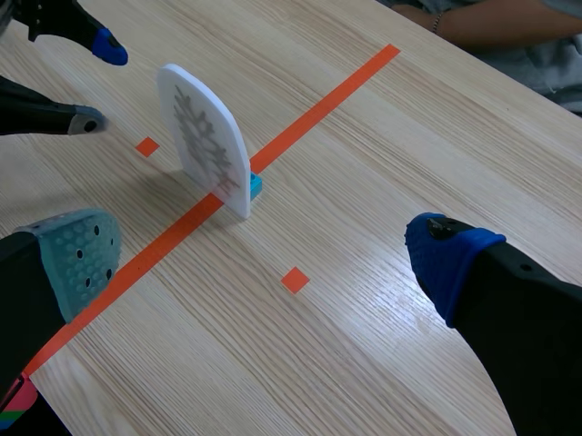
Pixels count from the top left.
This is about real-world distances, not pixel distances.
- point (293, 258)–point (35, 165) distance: 11.5 inches.
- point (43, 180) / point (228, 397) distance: 11.4 inches.
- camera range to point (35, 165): 14.7 inches.
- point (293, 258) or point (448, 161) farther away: Point (448, 161).
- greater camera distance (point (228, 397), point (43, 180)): Point (43, 180).
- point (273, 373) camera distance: 11.8 inches.
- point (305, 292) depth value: 13.0 inches.
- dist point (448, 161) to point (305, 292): 8.8 inches.
